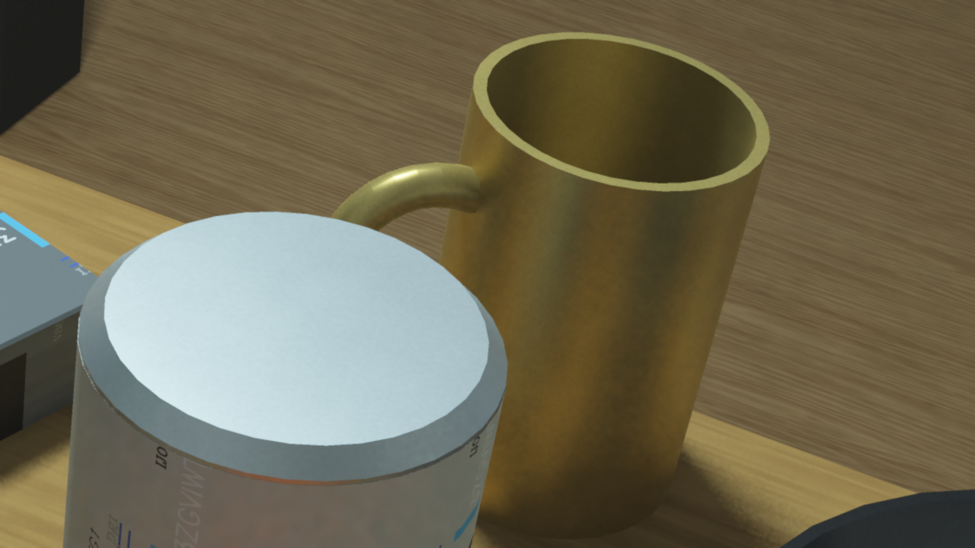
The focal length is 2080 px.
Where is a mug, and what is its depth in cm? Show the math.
Position in the image: (590, 261)
Opposite edges: (332, 215), (716, 325)
Span in the image = sqrt((716 - 332)**2 + (325 - 215)**2) = 399 px
Physical span ~ 9.2 cm
Depth = focal length * physical span / span in the image = 2080 * 9.2 / 399 = 48.0 cm
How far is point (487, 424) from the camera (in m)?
0.35
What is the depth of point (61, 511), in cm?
46.7
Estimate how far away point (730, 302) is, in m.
2.10
